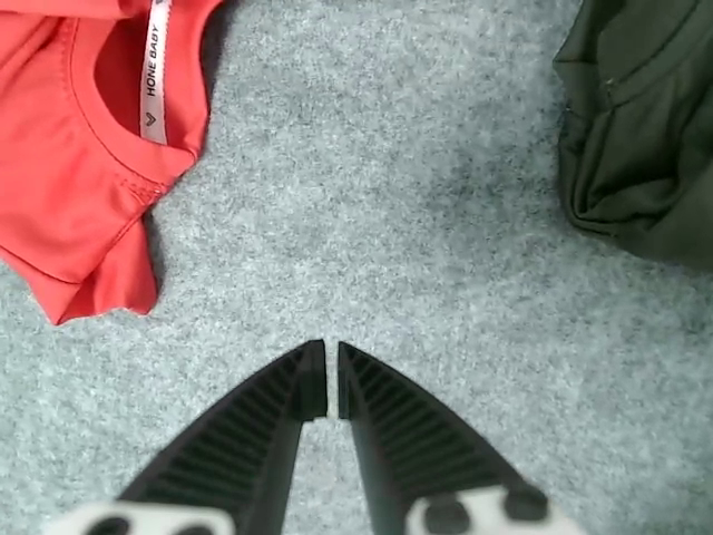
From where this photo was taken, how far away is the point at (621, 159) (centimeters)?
The point at (621, 159) lies at roughly 16 cm from the camera.
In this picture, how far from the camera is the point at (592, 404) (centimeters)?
In camera coordinates, the point at (592, 404) has a depth of 19 cm.
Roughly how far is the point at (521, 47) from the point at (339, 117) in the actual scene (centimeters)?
The 3D distance between the point at (521, 47) and the point at (339, 117) comes to 7 cm.
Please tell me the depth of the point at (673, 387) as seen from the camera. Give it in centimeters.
In camera coordinates, the point at (673, 387) has a depth of 19 cm.
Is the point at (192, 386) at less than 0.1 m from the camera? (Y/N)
N.
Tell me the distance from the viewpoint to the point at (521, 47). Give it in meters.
In camera coordinates, the point at (521, 47) has a depth of 0.18 m.
